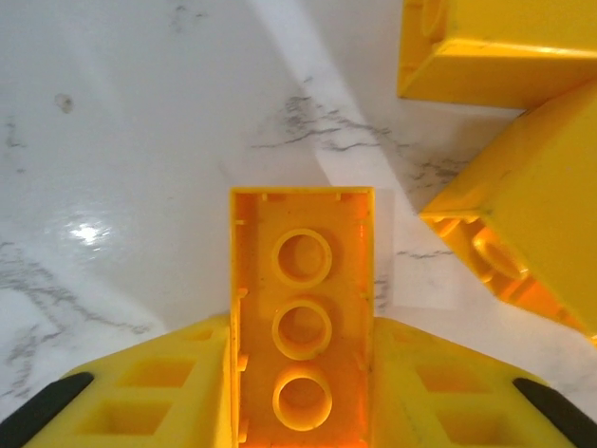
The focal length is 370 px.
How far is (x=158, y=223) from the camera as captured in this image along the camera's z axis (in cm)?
9.4

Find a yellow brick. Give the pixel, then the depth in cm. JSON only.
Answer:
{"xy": [302, 309], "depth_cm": 8.7}

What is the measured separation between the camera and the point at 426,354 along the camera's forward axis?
0.239 ft

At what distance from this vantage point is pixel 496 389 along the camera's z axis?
6.1 cm

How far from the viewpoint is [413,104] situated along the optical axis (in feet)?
0.31

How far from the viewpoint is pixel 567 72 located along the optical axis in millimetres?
71

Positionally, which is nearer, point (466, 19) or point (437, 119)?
point (466, 19)

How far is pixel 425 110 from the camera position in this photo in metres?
0.10

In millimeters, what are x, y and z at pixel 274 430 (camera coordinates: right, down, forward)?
(-6, 50, 89)

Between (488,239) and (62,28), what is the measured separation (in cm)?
11.2

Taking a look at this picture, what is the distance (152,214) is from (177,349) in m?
0.04

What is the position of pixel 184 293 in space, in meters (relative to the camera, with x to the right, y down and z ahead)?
(-0.029, 0.018, 0.094)

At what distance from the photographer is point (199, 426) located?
62 millimetres

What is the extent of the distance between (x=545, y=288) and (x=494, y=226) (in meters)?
0.01

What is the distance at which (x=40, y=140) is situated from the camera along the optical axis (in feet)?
0.30

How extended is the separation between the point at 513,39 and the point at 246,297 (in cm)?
7.4

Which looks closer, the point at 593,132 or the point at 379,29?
the point at 593,132
